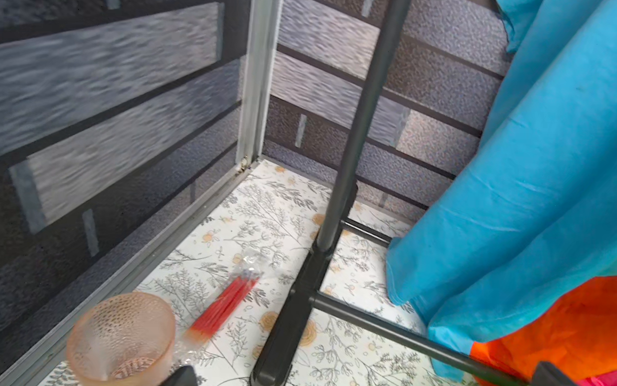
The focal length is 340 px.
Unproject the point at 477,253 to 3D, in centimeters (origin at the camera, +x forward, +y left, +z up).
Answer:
(39.1, -20.9, -7.0)

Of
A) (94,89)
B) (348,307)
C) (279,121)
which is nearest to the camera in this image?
(94,89)

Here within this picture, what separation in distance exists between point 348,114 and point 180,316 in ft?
1.332

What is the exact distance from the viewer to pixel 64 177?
380 millimetres

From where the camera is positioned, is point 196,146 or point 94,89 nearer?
point 94,89

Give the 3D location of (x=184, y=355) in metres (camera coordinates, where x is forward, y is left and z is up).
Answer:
(0.405, 0.133, -0.169)

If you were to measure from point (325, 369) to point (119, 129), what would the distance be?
358mm

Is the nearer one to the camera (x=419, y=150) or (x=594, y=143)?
(x=594, y=143)

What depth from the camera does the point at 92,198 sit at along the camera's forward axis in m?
0.425

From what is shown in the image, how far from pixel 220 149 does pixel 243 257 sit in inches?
9.16

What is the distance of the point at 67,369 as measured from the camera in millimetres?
383

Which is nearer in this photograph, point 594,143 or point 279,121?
point 594,143

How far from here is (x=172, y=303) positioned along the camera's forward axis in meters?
0.455

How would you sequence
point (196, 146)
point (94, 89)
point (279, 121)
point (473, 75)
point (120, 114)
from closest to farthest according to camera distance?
point (94, 89)
point (120, 114)
point (473, 75)
point (196, 146)
point (279, 121)

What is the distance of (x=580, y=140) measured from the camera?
283 mm

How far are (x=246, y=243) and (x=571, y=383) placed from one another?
1.624 ft

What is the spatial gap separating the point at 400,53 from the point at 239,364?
1.572ft

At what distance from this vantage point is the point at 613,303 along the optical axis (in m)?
0.297

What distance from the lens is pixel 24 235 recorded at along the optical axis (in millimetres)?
369

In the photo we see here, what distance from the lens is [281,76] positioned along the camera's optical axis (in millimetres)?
643

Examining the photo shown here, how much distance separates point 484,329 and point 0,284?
493 mm

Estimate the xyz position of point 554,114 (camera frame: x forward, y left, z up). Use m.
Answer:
(0.290, -0.236, 0.070)

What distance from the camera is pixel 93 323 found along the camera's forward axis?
0.335 metres
